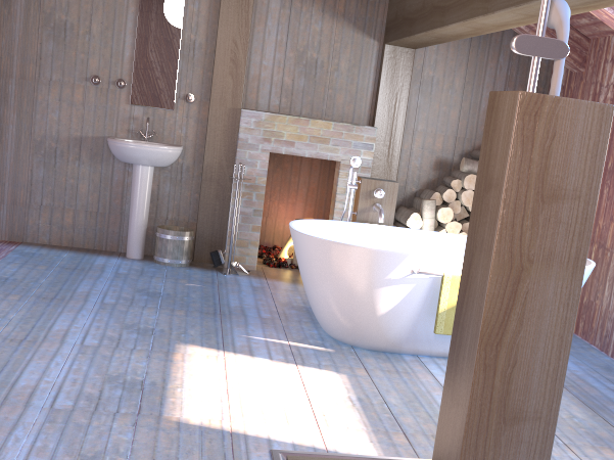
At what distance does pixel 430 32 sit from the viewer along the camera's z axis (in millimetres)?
6085

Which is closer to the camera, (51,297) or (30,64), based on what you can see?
(51,297)

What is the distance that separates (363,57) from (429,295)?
3.05m

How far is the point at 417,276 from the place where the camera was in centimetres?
515

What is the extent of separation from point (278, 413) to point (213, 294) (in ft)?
7.97

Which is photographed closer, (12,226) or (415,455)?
(415,455)

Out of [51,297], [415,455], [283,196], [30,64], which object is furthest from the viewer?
[283,196]

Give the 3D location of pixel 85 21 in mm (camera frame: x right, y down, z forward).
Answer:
(-1738, -1631, 7358)

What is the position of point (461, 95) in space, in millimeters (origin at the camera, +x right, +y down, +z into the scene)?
(1325, -1151, 7777)

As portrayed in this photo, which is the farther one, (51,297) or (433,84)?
(433,84)

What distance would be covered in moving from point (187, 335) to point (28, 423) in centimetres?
168

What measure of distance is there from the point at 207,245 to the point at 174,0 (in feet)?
6.49

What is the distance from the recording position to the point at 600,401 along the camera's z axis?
4908mm

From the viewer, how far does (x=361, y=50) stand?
763 cm

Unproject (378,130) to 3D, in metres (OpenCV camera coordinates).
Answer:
(0.60, -0.84, 7.65)

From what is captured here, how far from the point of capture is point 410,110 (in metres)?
7.75

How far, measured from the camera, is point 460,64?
7.74 meters

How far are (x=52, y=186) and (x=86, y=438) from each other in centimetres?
430

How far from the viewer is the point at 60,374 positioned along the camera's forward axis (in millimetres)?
4278

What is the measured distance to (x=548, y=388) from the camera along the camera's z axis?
2370mm

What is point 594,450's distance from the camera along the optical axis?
4.08m

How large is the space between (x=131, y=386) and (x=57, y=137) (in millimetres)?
3747

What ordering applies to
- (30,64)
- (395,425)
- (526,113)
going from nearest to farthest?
1. (526,113)
2. (395,425)
3. (30,64)
